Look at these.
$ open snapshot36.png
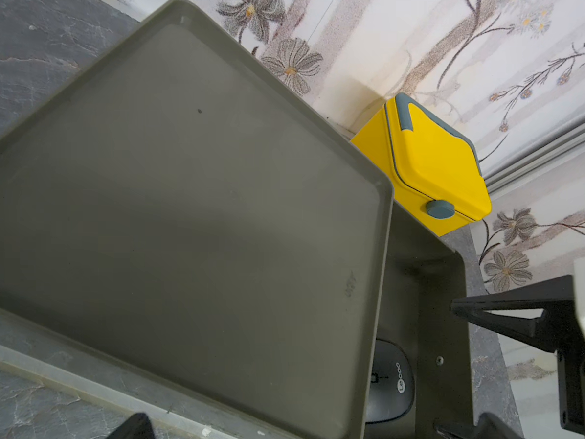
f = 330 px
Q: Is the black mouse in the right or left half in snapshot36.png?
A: Right
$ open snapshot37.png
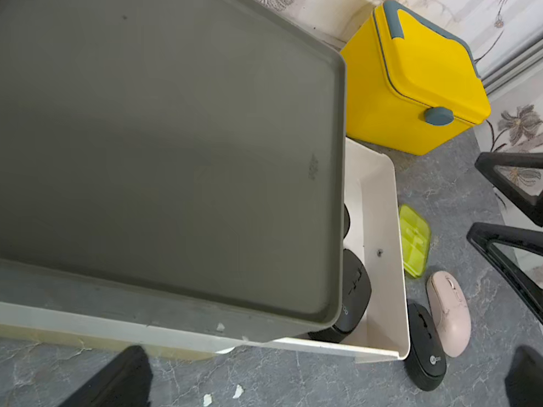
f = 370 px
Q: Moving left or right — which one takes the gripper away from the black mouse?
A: Left
